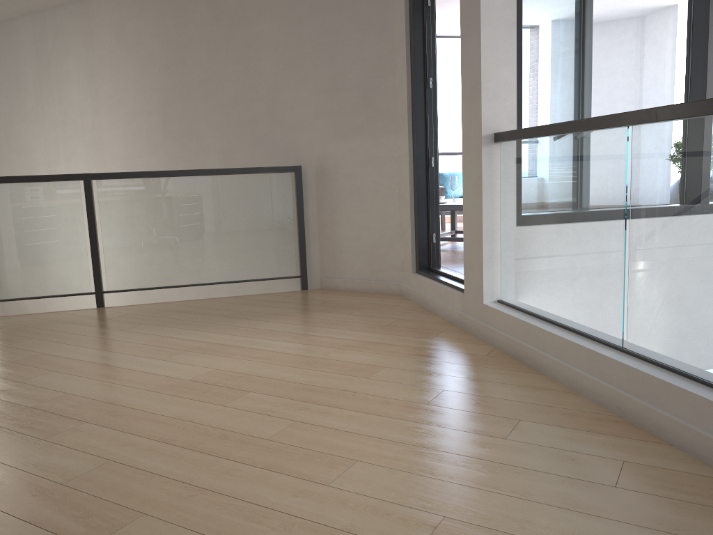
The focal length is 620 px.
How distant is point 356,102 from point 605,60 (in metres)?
1.81

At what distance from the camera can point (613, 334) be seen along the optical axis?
2.43 metres

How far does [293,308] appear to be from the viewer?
4331mm

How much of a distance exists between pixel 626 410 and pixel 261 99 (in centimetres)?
386

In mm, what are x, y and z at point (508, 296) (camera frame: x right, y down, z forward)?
(800, 152, 3245)

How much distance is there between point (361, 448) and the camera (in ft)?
6.85

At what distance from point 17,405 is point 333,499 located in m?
1.64

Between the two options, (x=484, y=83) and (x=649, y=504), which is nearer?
(x=649, y=504)

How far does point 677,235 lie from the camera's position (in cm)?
207

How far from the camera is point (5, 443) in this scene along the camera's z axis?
224cm

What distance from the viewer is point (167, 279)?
4.77 meters

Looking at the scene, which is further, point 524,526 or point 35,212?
point 35,212

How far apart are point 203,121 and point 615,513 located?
15.5 feet

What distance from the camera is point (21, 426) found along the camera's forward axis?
2396 millimetres

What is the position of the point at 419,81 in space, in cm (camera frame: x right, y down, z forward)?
(43, -127, 420)

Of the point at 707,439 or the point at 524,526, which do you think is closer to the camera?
the point at 524,526

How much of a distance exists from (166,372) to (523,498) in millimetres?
1898

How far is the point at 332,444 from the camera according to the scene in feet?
6.98

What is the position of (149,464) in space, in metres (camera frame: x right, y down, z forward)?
(-0.68, 0.65, 2.03)

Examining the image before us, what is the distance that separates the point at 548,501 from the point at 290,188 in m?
3.61

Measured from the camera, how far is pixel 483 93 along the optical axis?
3172mm

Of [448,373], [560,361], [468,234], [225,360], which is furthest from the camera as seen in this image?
[468,234]

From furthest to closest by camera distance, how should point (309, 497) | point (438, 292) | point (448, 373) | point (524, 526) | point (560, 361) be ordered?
1. point (438, 292)
2. point (448, 373)
3. point (560, 361)
4. point (309, 497)
5. point (524, 526)
